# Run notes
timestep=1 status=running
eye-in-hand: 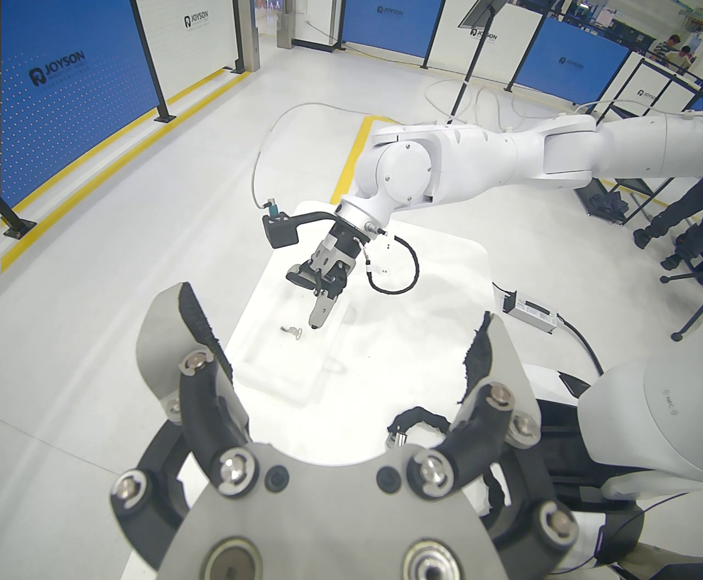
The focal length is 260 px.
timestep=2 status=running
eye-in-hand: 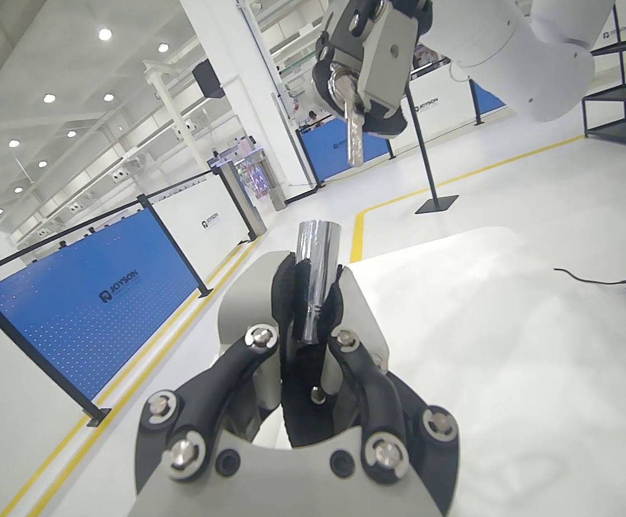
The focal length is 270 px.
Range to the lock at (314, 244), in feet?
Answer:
About 0.4 ft.
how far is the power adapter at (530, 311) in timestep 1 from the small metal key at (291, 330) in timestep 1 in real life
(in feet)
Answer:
About 4.7 ft.
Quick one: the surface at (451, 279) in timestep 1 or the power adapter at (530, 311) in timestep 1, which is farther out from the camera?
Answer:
The power adapter at (530, 311) in timestep 1.
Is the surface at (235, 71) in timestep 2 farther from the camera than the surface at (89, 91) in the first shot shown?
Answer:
Yes.
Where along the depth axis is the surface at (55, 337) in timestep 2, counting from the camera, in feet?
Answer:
About 5.0 ft.
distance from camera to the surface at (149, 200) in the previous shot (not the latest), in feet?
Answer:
About 5.4 ft.
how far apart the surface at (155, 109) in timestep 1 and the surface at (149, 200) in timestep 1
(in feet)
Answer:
About 4.2 ft.
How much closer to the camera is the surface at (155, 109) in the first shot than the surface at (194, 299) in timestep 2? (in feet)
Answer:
2.2 ft.
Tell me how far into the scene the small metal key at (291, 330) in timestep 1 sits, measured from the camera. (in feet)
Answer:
About 1.8 ft.
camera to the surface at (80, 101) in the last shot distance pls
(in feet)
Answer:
About 14.8 ft.
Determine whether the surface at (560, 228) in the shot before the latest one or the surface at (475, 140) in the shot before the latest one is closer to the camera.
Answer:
The surface at (475, 140) in the shot before the latest one.
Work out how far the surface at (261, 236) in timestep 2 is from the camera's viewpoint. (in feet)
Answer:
About 13.6 ft.
